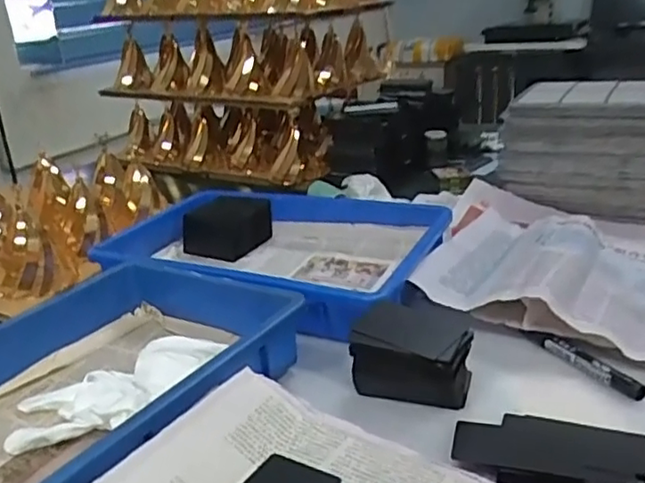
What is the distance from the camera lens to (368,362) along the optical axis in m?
0.51

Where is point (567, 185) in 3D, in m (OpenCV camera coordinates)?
(0.315, -0.072, 0.836)

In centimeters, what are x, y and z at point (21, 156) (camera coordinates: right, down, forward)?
(-108.5, -30.5, 225.5)

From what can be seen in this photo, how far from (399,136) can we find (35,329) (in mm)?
641

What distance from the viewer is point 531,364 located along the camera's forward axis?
56.3 cm

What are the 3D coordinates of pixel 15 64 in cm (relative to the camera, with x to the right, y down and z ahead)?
(-95.3, -55.1, 193.9)

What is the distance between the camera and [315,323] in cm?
60.9

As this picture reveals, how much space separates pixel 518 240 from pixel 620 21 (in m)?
2.10

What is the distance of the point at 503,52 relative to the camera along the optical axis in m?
2.56

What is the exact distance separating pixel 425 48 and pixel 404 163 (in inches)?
71.35

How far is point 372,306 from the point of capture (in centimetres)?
55.6

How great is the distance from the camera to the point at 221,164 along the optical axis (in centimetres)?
122.6

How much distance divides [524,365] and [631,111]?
38.2 cm

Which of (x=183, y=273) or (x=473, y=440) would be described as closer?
(x=473, y=440)

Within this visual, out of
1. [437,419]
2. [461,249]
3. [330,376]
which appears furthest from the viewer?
[461,249]

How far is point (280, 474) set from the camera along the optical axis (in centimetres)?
40.6

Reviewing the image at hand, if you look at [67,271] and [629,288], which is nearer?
[629,288]

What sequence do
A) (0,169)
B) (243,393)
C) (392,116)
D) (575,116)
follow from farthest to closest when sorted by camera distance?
(0,169)
(392,116)
(575,116)
(243,393)

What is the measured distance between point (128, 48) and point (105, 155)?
356 mm

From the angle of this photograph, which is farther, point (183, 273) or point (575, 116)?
point (575, 116)

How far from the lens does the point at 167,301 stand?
64.7cm

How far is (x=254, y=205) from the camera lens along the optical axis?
0.83 meters

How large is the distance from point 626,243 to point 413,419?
0.38 metres
